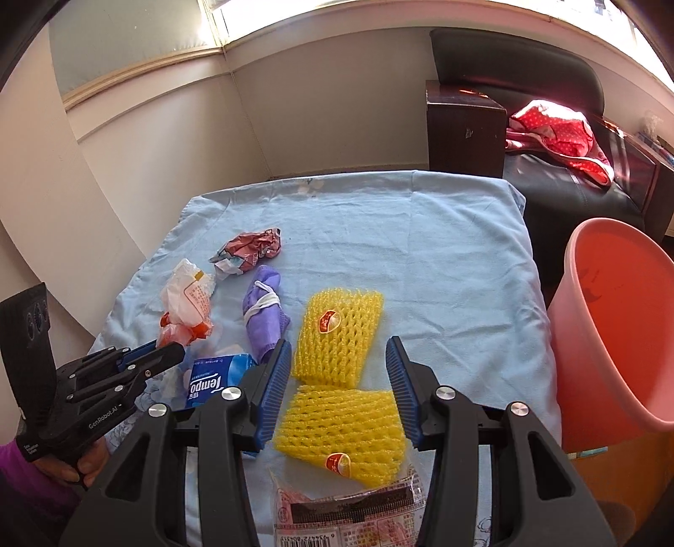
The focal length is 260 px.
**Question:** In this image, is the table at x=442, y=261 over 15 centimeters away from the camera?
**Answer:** Yes.

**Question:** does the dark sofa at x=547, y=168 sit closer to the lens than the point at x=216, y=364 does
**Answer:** No.

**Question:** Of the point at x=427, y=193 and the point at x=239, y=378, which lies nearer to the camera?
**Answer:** The point at x=239, y=378.

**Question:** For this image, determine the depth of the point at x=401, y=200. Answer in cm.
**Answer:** Around 30.2 centimeters.

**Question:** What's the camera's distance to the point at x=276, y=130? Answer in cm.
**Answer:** Around 123.9 centimeters.

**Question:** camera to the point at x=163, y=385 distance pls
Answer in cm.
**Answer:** Around 18.9 centimeters.

